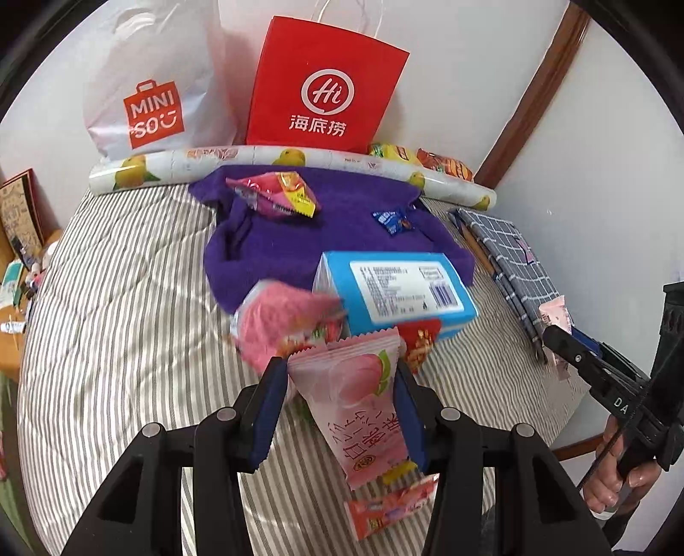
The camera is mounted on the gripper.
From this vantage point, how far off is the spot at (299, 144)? 15.5 inches
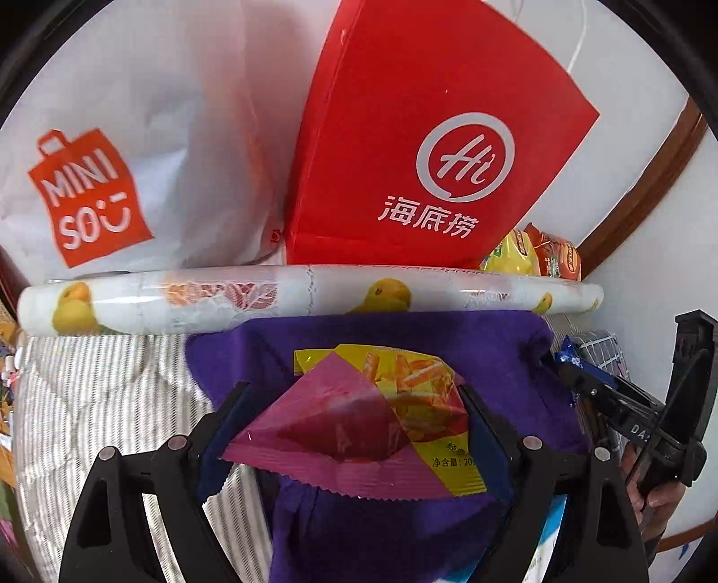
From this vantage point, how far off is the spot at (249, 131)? 5.9 inches
